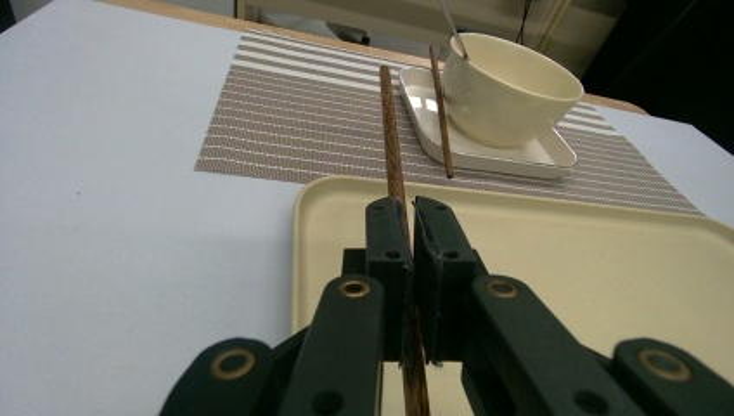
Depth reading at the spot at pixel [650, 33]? 1183 millimetres
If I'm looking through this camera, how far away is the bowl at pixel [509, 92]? 278 millimetres
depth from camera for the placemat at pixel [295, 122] 292 millimetres
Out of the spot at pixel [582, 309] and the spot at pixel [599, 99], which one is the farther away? the spot at pixel [599, 99]
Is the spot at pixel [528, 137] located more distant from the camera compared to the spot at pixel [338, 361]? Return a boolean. true
